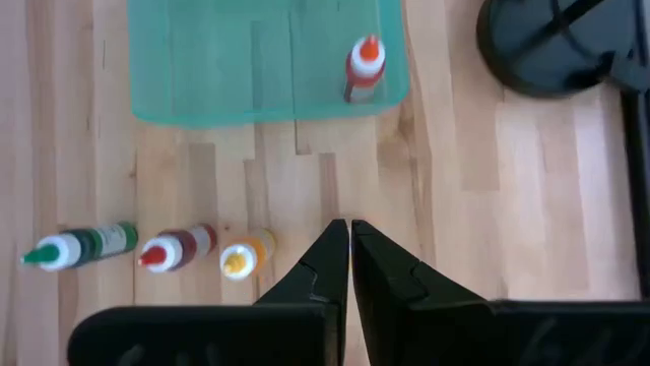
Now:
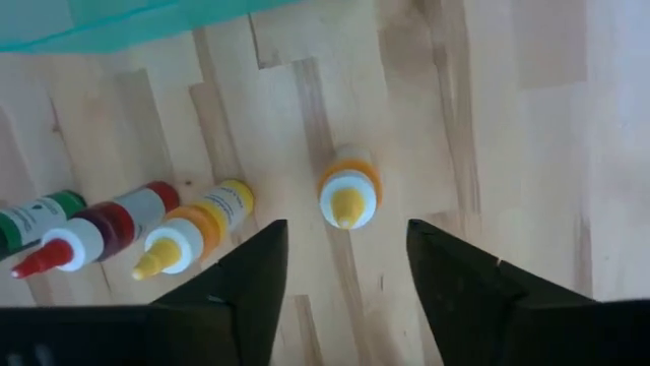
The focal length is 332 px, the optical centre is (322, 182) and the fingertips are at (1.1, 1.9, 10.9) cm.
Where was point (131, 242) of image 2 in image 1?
[192, 260]
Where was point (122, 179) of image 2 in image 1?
[173, 218]
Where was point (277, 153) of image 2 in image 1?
[298, 214]
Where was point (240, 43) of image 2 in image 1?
[285, 136]
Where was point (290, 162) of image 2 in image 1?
[307, 222]
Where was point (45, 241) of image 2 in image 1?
[147, 247]
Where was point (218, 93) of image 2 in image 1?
[264, 167]
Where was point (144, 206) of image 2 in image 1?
[200, 238]
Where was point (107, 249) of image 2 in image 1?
[181, 260]
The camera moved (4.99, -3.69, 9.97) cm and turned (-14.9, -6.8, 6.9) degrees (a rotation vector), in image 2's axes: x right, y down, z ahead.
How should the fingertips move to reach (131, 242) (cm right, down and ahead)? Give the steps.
Same point in image 1: (192, 260)
Lens distortion: small
Corrected for the turn = (192, 260) rotated by (14.9, 6.8, -6.9) degrees = (243, 183)
Disparity in x = 243 − 131 = 112 px
Pixels from centre = 243 − 322 = -79 px
Depth = (focal length × move right − pixels from centre × move ahead) / disparity = (332 × 4.99 − (-79) × 9.97) / 112 = (1656.68 − (-787.63)) / 112 = 2444.31 / 112 = 21.8 cm
Right of the camera ≈ -12.7 cm
Down from the camera ≈ 4.0 cm
Offset = (right, down, depth) − fingertips = (-12.7, 4.0, 21.8) − (1.1, 1.9, 10.9) = (-13.8, 2.1, 10.9) cm
If I closed now, would that point be between the fingertips? no
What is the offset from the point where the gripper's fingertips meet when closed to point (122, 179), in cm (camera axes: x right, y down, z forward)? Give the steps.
Same point in image 1: (173, 218)
Lens distortion: small
Corrected for the turn = (173, 218) rotated by (14.9, 6.8, -6.9) degrees = (218, 146)
Disparity in x = 218 − 122 = 96 px
Pixels from centre = 218 − 322 = -104 px
Depth = (focal length × move right − pixels from centre × move ahead) / disparity = (332 × 4.99 − (-104) × 9.97) / 96 = (1656.68 − (-1036.88)) / 96 = 2693.56 / 96 = 28.1 cm
Right of the camera ≈ -17.2 cm
Down from the camera ≈ -0.2 cm
Offset = (right, down, depth) − fingertips = (-17.2, -0.2, 28.1) − (1.1, 1.9, 10.9) = (-18.3, -2.1, 17.2) cm
If I closed now, would that point be between the fingertips? no
